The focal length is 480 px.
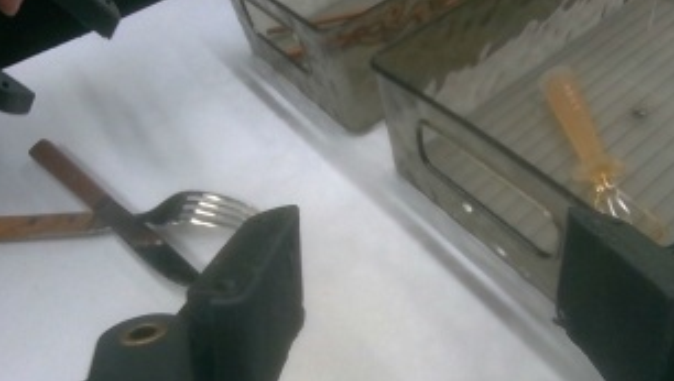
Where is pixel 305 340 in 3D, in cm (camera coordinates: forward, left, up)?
(22.8, 1.5, -7.1)

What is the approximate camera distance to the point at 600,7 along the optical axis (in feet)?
1.044

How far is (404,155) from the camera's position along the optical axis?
0.258 m

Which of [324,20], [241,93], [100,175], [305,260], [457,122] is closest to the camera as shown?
[457,122]

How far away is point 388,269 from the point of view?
0.793ft

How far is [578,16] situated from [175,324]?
1.087ft

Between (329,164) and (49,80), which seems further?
(49,80)

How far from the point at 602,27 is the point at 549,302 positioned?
219mm

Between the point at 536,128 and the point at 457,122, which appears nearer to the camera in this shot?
the point at 457,122

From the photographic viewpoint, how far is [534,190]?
0.172 metres

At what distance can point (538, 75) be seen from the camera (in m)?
0.304

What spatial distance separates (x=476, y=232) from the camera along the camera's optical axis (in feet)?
0.772

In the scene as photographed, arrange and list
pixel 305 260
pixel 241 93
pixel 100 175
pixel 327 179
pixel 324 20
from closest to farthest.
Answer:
pixel 305 260 → pixel 327 179 → pixel 100 175 → pixel 241 93 → pixel 324 20

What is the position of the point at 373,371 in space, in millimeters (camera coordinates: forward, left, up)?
(211, -16, -81)

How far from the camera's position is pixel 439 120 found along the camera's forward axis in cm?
20.1

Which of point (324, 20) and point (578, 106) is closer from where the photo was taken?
point (578, 106)

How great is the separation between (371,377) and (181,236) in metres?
0.142

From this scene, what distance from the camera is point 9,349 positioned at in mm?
264

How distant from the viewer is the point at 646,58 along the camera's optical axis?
0.293 meters

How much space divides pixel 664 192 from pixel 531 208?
0.223 feet

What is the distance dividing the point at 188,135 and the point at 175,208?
0.081 metres

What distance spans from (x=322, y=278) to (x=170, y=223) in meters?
0.093

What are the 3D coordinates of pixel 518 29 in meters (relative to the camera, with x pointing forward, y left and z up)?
(0.280, -0.109, 0.096)
